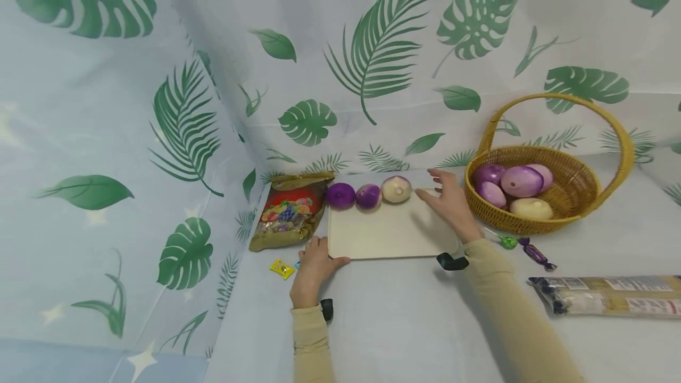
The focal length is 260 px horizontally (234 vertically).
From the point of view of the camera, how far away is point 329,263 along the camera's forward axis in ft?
1.816

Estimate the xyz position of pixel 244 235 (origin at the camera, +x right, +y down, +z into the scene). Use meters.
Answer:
(-0.235, 0.132, 0.701)

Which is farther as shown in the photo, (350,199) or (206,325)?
(350,199)

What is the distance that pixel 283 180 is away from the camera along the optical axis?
806 millimetres

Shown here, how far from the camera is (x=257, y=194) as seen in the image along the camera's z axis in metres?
0.809

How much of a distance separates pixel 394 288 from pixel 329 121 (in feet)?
1.514

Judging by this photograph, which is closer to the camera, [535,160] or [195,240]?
[195,240]

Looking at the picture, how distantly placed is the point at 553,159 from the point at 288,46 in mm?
675

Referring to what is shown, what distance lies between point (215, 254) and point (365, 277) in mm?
331

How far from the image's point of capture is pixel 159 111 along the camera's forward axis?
0.400 meters

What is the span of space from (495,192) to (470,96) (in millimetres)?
242

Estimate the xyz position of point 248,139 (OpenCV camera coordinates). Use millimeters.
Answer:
(-224, -158, 703)

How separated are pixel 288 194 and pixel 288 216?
0.096 m

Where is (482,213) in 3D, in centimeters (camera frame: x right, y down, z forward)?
(35.5, 5.6, 59.9)

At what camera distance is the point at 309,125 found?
650mm

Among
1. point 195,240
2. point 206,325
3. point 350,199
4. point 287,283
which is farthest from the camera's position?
point 350,199

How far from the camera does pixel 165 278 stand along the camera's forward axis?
40.3 centimetres

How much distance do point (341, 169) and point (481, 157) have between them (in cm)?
38.0

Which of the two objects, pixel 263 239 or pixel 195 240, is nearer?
pixel 195 240

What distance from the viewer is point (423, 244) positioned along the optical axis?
59.8 cm

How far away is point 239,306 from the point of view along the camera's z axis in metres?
0.594

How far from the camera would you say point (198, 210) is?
48.6 cm

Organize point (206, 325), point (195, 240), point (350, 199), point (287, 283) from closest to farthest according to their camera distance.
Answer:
point (195, 240)
point (206, 325)
point (287, 283)
point (350, 199)
